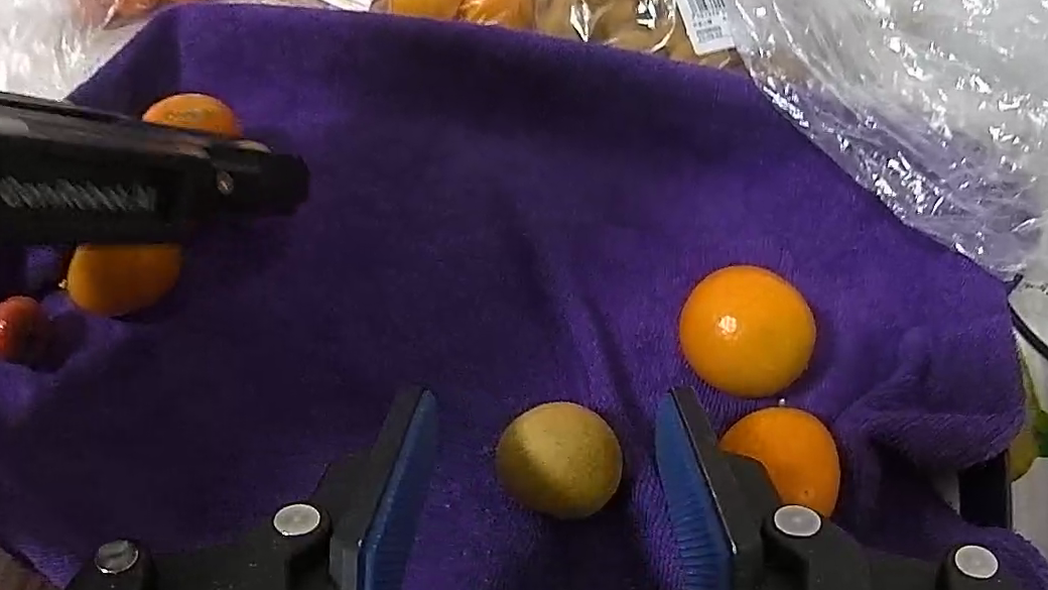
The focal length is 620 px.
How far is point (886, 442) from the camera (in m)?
0.125
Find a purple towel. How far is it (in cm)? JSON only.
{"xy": [514, 215], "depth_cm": 19.6}
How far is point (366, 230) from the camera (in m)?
0.192
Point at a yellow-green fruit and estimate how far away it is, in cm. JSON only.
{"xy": [559, 461], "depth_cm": 12.5}
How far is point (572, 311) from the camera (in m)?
0.172
